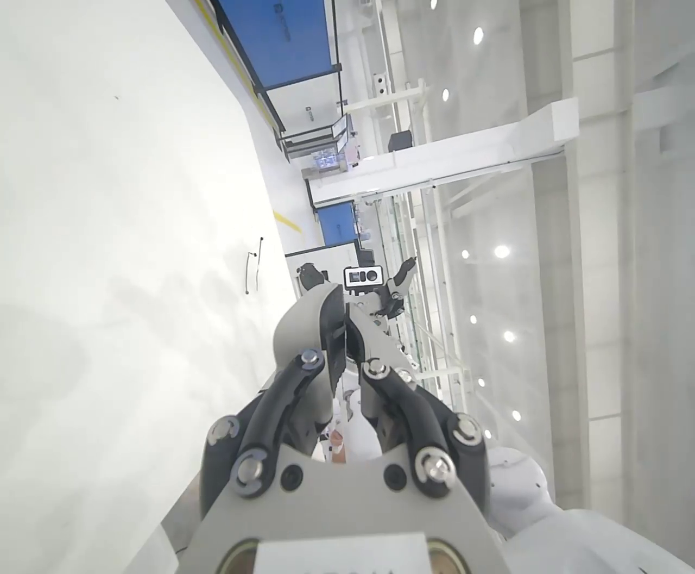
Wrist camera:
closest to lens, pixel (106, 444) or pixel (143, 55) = pixel (106, 444)
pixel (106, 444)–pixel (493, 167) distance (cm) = 363.1
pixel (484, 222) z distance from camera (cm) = 365.6
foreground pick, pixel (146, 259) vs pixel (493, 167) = pixel (146, 259)
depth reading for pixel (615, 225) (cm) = 203.8
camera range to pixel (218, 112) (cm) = 44.1
